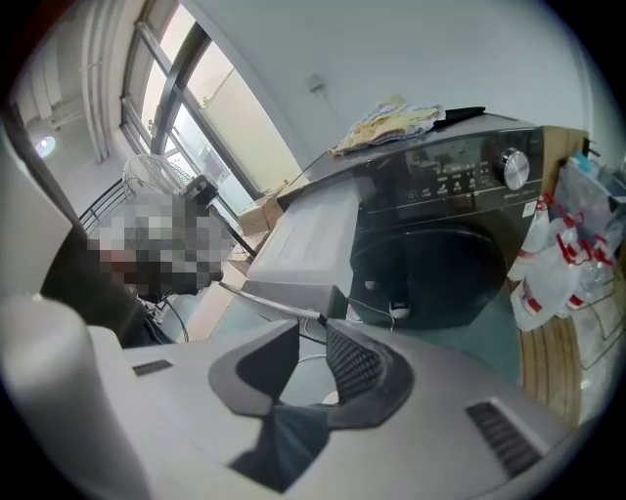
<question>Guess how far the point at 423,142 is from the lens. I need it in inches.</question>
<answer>It's 6.4 inches away.</answer>
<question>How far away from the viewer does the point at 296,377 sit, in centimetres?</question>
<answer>Its depth is about 74.3 centimetres.</answer>
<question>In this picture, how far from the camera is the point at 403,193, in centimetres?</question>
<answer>It's roughly 22.3 centimetres from the lens.</answer>
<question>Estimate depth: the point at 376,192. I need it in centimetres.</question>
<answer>24.2 centimetres, roughly.</answer>
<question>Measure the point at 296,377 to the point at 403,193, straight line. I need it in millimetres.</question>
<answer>That's roughly 1077 millimetres.</answer>
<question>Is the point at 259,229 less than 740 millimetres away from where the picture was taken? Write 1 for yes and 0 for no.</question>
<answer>0</answer>
